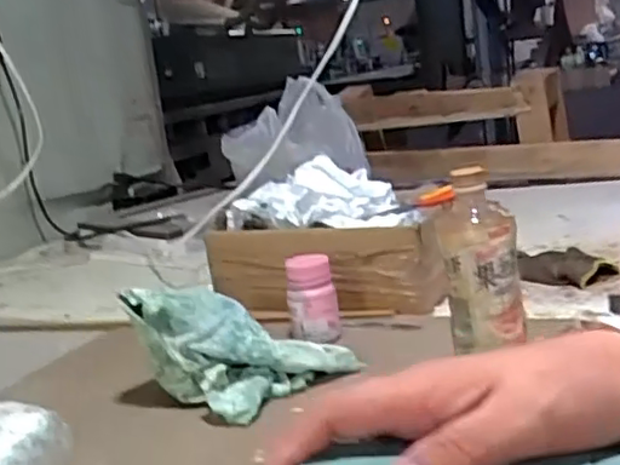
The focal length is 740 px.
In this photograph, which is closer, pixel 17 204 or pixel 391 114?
pixel 17 204

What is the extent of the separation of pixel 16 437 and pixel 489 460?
1.302 feet

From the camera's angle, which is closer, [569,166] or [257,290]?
[257,290]

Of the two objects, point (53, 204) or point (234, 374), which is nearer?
point (234, 374)

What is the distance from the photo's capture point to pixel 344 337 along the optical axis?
2.926ft

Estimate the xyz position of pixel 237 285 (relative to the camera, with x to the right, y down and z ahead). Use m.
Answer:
(-0.103, 0.076, 1.071)

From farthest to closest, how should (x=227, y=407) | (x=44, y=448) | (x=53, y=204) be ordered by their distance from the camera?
(x=53, y=204) > (x=227, y=407) > (x=44, y=448)

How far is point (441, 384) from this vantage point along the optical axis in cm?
26.6

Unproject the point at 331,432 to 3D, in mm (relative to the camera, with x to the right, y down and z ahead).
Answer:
(8, 72, 267)

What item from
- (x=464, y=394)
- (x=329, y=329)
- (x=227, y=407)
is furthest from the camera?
(x=329, y=329)

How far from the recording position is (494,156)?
1830 millimetres

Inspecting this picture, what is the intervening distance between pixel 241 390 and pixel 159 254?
75.9 centimetres

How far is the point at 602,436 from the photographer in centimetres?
25.0

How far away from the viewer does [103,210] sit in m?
1.965

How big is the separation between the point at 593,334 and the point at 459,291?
425 millimetres

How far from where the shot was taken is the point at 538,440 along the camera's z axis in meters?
0.237

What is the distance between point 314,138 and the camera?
4.922 ft

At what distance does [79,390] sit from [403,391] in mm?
716

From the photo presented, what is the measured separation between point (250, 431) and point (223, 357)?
0.088 metres

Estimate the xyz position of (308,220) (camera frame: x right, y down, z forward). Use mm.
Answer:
(-3, -18, 1146)

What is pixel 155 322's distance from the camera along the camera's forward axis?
76.9 centimetres

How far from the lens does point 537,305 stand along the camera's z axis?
0.967m

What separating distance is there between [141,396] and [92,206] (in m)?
1.229
